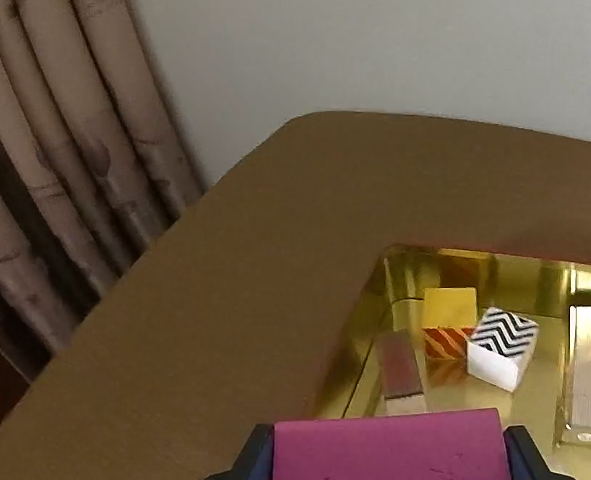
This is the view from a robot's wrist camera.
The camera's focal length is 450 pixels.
**Question:** Are the camera and the spot at pixel <248, 429> separated by more than 10 cm? Answer yes or no.
**Answer:** yes

**Question:** If I'm looking through this camera, how far away is the spot at pixel <321, 362>?
**Answer:** 26.0 cm

**Question:** What is the distance between the camera and the spot at pixel <418, 262>?
**Answer:** 25.2 cm

**Question:** The spot at pixel <141, 27> is how far from the camera?
**Answer:** 65.9 cm

**Question:** dist the spot at pixel <418, 262> to the spot at pixel <141, 27>?
**Answer:** 65.2 cm

**Question:** Is the spot at pixel <271, 126> more in the foreground than the spot at pixel <515, 275>? Answer yes or no.
**Answer:** no

**Question:** What is the distance between the camera and the spot at pixel <128, 82>?
**Answer:** 67.0 cm

